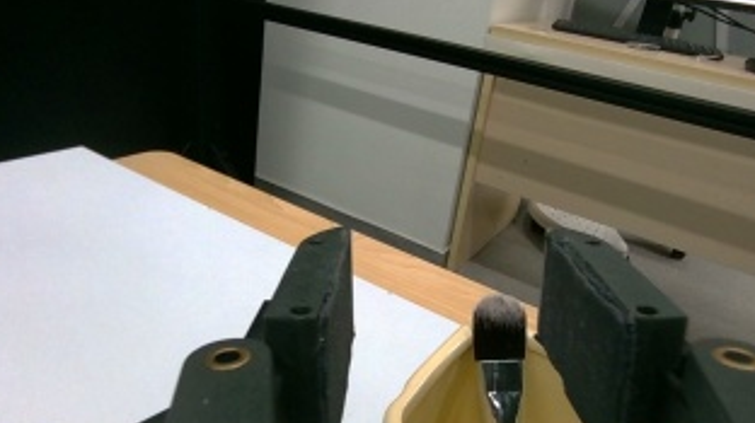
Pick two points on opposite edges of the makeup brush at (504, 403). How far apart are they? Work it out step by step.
Real size ~ 1.5 cm
Edge pixels: (480, 403), (521, 403)
Apparent size = 521 - 480 = 41 px
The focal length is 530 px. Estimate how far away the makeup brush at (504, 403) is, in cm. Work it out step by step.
Distance from the camera = focal length * real size / apparent size = 530 * 1.5 / 41 = 19.4 cm
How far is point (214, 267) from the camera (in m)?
0.401
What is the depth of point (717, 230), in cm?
120.6
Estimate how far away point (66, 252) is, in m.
0.391
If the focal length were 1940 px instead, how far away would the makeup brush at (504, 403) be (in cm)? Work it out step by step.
Distance from the camera = focal length * real size / apparent size = 1940 * 1.5 / 41 = 71.0 cm
